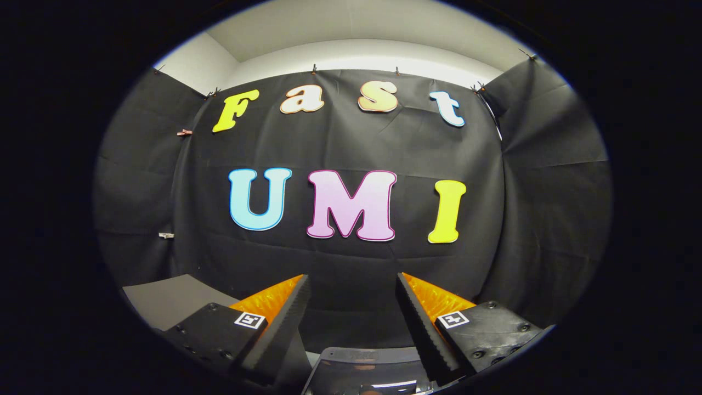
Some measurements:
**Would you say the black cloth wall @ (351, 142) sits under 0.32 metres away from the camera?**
No

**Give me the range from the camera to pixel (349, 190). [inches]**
29.4 inches

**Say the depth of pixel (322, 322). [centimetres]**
69.2 centimetres

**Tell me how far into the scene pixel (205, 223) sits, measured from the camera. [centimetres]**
72.8 centimetres

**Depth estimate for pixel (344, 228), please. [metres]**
0.735 metres

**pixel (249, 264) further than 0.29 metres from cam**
Yes

